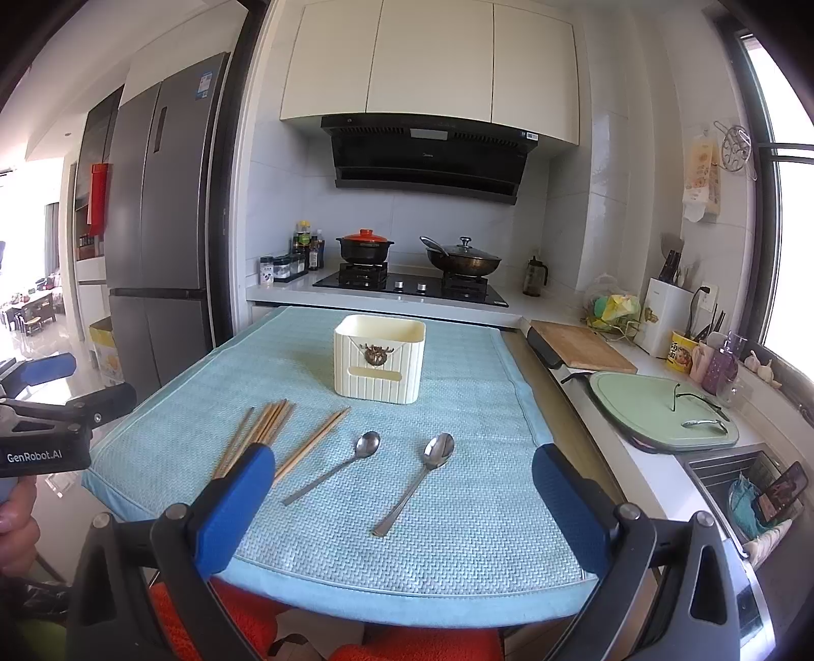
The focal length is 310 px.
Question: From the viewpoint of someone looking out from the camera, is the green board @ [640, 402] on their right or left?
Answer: right

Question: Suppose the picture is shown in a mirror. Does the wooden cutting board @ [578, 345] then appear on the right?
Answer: no

